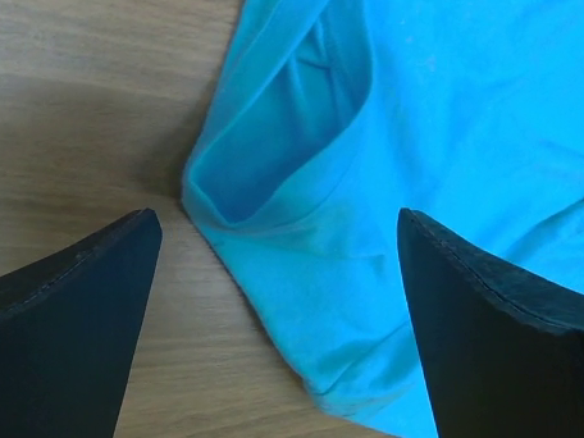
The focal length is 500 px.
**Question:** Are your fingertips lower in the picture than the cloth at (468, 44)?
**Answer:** yes

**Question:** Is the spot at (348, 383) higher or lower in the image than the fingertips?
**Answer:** lower

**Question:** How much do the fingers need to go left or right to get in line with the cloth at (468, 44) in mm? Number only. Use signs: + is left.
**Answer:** -88

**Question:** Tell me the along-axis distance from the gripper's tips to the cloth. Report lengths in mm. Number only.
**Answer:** 114

